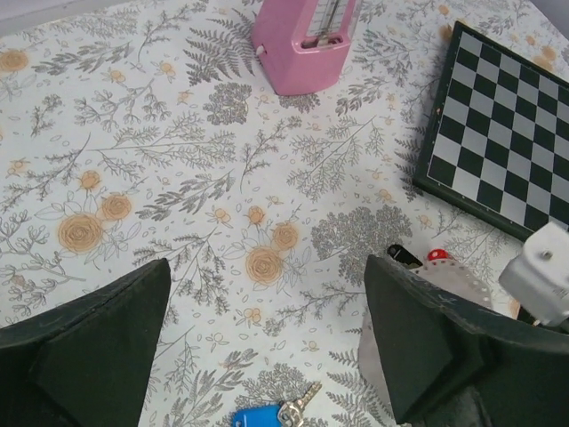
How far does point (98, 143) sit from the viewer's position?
15.56 inches

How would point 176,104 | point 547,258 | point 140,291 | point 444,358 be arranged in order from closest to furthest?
point 444,358, point 140,291, point 547,258, point 176,104

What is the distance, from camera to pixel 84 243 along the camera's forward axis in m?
0.36

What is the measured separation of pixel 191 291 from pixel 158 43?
0.30 meters

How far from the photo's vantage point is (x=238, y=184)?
16.67 inches

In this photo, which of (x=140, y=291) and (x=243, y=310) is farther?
(x=243, y=310)

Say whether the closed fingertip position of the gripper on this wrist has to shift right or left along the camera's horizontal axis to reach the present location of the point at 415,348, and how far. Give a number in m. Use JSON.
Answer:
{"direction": "right", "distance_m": 0.041}

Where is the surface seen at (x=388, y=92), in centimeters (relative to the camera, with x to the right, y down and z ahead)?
(14.4, -16.9, 53.8)

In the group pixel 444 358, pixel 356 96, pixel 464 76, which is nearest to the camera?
pixel 444 358

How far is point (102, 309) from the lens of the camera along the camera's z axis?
0.09m

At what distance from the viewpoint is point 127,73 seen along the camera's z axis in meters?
0.43

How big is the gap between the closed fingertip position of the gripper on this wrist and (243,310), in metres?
0.24

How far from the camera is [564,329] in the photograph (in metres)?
0.23

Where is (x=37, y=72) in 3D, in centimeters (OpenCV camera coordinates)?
(-26.9, -15.3, 40.5)

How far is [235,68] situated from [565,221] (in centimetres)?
47.7

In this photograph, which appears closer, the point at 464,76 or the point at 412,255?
the point at 412,255

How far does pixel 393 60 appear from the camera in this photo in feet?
1.85

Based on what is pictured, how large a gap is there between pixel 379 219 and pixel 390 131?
0.13 m

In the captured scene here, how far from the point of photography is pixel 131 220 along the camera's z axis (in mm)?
376

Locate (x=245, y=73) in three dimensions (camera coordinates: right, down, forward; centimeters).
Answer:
(-4.9, -17.6, 48.1)

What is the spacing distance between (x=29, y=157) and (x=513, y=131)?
1.994 feet

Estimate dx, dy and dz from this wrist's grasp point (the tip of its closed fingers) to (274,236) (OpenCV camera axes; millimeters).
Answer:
(-4, 4, 264)

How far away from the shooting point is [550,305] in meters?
0.22

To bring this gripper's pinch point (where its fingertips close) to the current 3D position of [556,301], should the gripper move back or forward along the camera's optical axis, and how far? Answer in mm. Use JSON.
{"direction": "forward", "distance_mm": 73}

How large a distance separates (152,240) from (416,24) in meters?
0.52

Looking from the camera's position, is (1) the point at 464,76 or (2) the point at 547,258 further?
(1) the point at 464,76

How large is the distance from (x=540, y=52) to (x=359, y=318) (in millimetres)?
599
